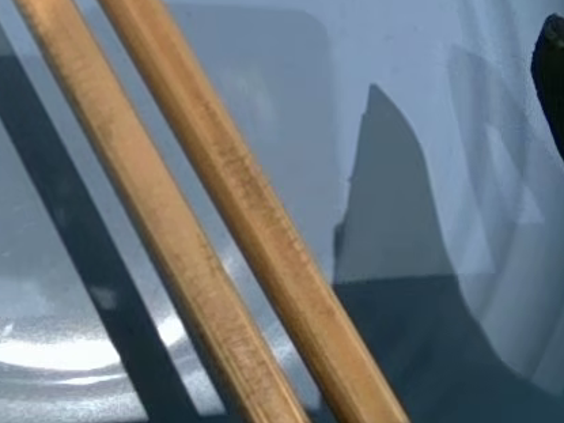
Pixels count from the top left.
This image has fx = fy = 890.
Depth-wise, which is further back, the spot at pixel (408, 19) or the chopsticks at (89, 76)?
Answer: the spot at pixel (408, 19)
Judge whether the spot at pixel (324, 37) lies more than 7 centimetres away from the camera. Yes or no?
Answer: yes
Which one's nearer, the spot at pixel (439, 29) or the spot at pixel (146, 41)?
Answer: the spot at pixel (146, 41)
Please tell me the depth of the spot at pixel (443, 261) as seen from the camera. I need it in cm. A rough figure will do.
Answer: roughly 15 centimetres
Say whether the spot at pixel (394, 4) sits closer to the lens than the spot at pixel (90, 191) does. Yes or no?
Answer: no
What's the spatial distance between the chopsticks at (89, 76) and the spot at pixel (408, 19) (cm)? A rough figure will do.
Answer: roughly 8 centimetres
